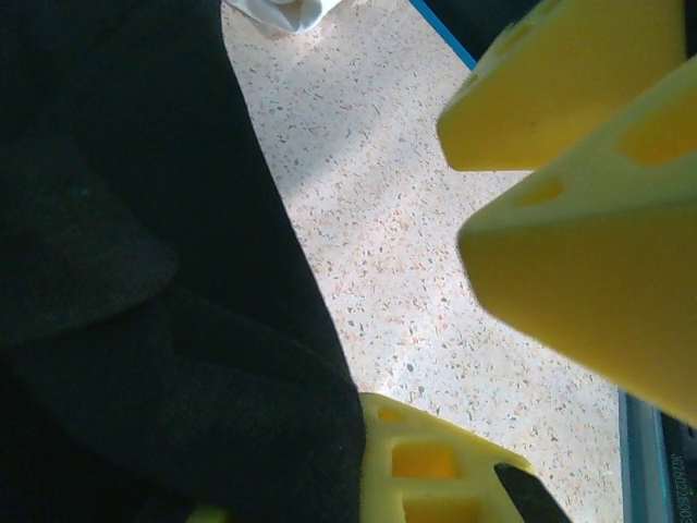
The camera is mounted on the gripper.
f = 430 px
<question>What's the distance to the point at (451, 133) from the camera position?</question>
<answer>10.5 centimeters.</answer>
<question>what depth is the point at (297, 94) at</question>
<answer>23.0 centimeters.</answer>
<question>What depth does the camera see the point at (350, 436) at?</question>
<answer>6.9 centimeters.</answer>
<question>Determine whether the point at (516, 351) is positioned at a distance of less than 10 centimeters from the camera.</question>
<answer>No.</answer>
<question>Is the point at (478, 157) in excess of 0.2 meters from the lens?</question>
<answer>No.</answer>
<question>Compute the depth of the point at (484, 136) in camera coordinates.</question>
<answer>10.4 centimeters.</answer>
